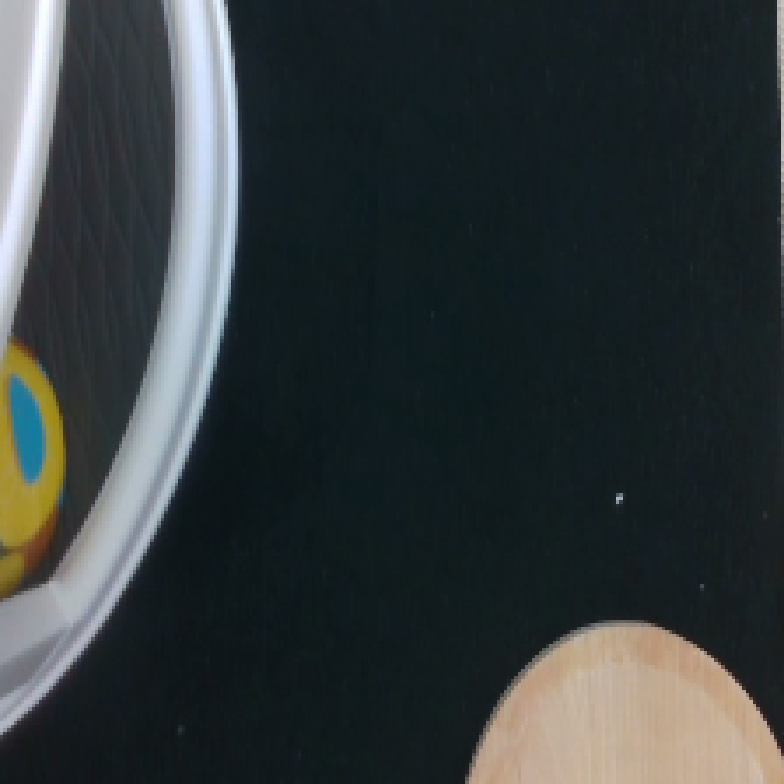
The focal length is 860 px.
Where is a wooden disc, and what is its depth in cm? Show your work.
Position in the image: (631, 719)
Endpoints: (498, 703), (750, 703)
Span in pixels = 750 − 498 = 252 px
Actual span ≈ 8.7 cm
Distance from the camera = focal length × actual span ÷ span in pixels = 860 × 8.7 ÷ 252 = 29.7 cm
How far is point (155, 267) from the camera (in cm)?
29.7
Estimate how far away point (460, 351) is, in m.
0.304
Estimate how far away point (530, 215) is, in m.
0.305
